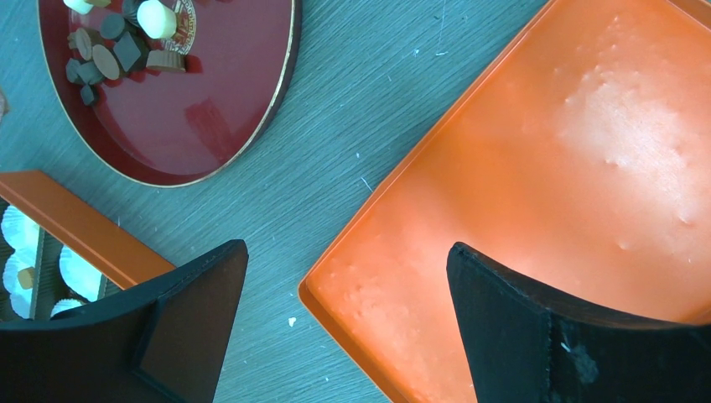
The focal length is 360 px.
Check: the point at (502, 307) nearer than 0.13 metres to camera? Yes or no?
Yes
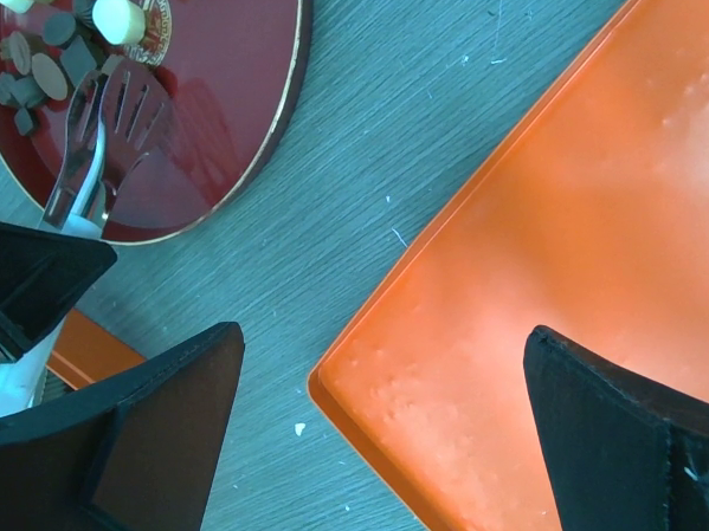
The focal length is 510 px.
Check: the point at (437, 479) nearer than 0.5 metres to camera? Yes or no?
Yes
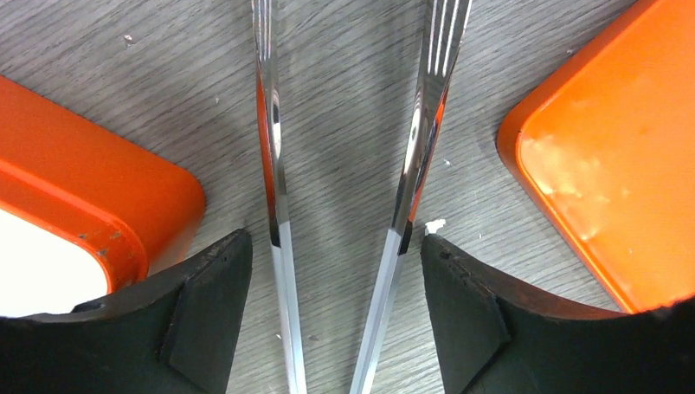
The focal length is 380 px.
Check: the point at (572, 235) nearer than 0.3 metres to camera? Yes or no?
Yes
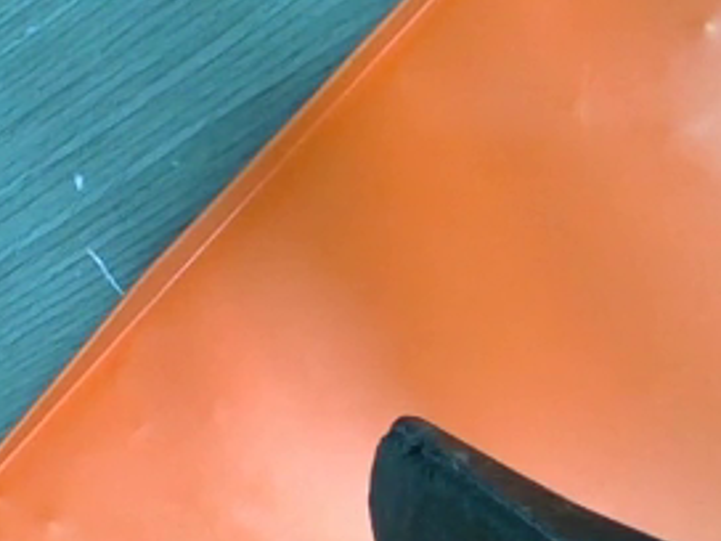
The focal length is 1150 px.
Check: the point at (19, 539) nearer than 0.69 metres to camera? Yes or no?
Yes
